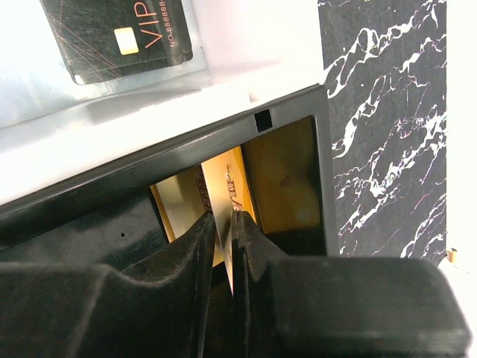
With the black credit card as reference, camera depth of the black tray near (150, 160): closer.
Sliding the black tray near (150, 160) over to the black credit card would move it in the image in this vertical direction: up.
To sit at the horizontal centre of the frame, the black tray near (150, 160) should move right.
